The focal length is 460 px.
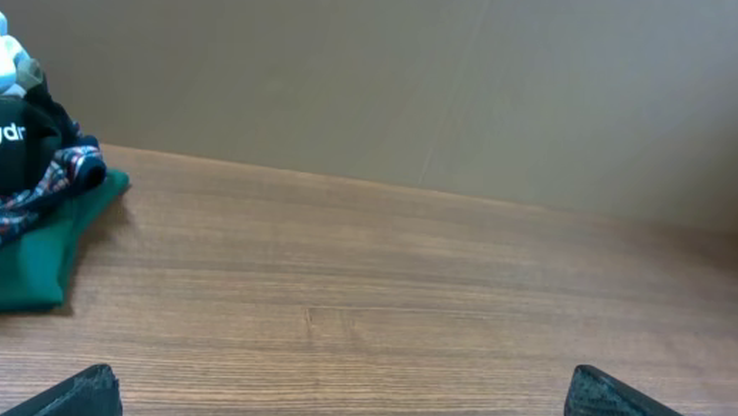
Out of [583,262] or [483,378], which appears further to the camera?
[583,262]

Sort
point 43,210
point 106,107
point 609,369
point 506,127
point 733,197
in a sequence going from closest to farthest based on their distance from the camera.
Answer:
point 43,210 → point 609,369 → point 106,107 → point 506,127 → point 733,197

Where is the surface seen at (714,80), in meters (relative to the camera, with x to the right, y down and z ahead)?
(0.491, -0.181, 0.683)

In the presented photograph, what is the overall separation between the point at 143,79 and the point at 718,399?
26.26 inches

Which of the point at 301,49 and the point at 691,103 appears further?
the point at 691,103

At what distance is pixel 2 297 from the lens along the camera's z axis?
0.941 feet

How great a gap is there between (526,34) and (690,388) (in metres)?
0.428

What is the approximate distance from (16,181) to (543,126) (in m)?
0.613

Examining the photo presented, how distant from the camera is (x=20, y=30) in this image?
48.0 centimetres

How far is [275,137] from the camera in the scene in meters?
0.595

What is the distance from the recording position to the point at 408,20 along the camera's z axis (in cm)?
55.7

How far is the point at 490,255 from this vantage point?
550 mm

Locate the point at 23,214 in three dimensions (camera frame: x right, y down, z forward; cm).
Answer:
(-25.4, 0.5, 32.5)

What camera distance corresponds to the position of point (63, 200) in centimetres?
37.2

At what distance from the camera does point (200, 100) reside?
1.814ft

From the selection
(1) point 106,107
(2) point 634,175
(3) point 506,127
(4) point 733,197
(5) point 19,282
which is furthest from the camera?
(4) point 733,197

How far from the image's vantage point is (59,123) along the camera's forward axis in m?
0.397

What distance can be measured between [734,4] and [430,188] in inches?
17.98

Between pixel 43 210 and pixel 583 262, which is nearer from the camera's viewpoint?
pixel 43 210

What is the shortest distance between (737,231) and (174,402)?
0.972 m

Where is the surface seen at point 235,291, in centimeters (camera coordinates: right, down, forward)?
(-11.1, 6.9, 37.7)

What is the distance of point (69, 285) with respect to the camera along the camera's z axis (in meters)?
0.333

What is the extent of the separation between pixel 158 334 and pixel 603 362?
0.379 metres
